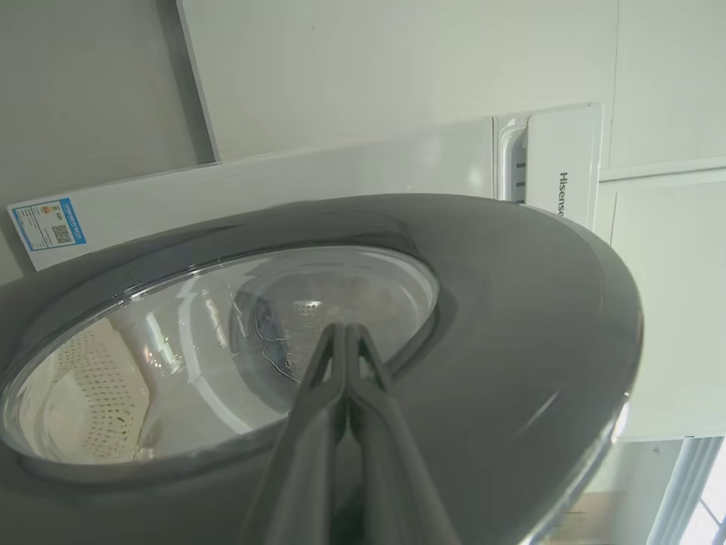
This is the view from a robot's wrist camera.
How far away from the viewer does pixel (230,200) sit (cm)?
46.2 centimetres

What's the camera's distance to pixel (184,206) (cm)?
46.7 centimetres

Tell me how far into the scene pixel (228,178) sits, measured from the camera. Answer in cm.
45.7 centimetres

Please tell me the depth of pixel (343,169) as seen from the camera. Answer in cm.
44.8 centimetres

How far away from the viewer does pixel (376,154) sit (cm)?
44.0 centimetres

What depth would a depth sensor at the camera report for pixel (380,155) (cm)?
44.0 centimetres

What's the spatial distance between pixel (380,155) and pixel (228,178) (cm)?
19.0 centimetres

